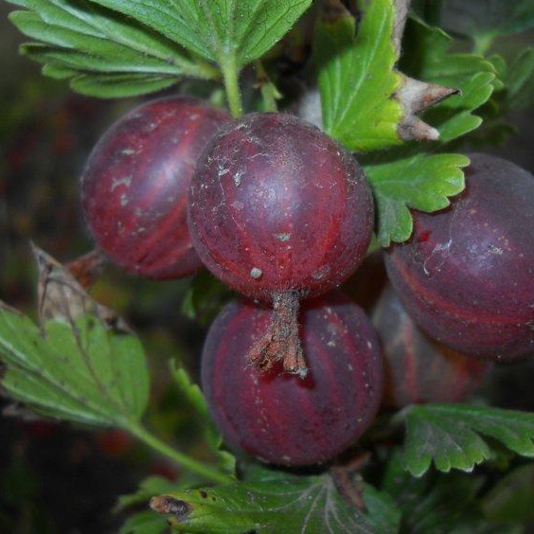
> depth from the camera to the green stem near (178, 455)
14.7 cm.
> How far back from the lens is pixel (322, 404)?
11.9 cm.
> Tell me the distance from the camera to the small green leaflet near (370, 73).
11.9 cm.
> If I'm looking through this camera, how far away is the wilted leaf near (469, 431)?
12.5 cm.
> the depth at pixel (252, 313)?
12.3 cm.
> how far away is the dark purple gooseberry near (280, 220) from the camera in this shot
10.9 cm.
